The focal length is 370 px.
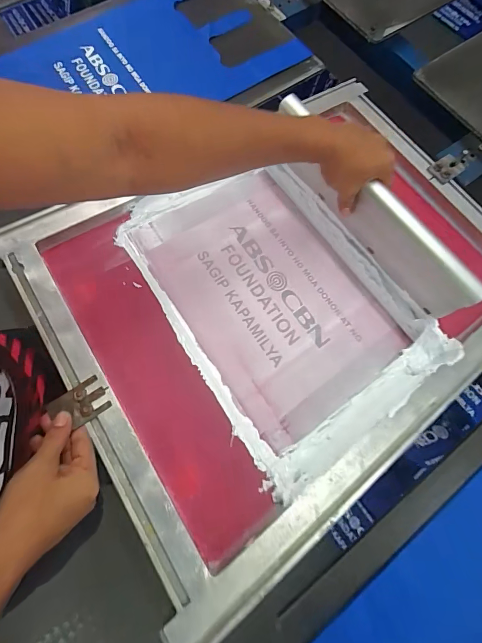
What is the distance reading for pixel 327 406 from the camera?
488 millimetres

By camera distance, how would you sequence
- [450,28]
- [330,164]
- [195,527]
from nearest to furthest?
[330,164]
[195,527]
[450,28]

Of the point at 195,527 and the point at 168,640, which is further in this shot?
the point at 195,527

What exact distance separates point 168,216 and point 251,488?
0.352m

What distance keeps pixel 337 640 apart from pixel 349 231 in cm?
50.1

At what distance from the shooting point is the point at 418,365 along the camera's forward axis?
0.512 m

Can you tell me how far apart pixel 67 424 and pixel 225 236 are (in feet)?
0.977

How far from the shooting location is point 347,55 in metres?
0.779

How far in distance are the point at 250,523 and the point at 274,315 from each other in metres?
0.228

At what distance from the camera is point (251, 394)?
1.562 ft

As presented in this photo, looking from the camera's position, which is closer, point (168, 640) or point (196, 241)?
point (168, 640)

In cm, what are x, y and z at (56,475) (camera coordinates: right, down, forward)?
(-16.0, 12.5, 35.1)

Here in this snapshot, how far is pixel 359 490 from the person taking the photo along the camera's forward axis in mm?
446

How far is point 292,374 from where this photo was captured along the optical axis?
0.489m

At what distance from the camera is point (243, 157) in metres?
0.336

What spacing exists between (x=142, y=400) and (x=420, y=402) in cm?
32.9

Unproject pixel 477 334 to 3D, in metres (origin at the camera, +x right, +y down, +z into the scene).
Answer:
(0.312, 0.006, 0.519)

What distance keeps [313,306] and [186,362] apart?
188 millimetres

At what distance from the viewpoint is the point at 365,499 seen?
1.820ft

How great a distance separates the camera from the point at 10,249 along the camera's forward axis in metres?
0.435

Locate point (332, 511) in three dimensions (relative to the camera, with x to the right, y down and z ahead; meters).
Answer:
(0.093, 0.184, 0.439)

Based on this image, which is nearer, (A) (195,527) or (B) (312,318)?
(A) (195,527)

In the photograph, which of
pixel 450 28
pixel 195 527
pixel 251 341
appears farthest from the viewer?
pixel 450 28
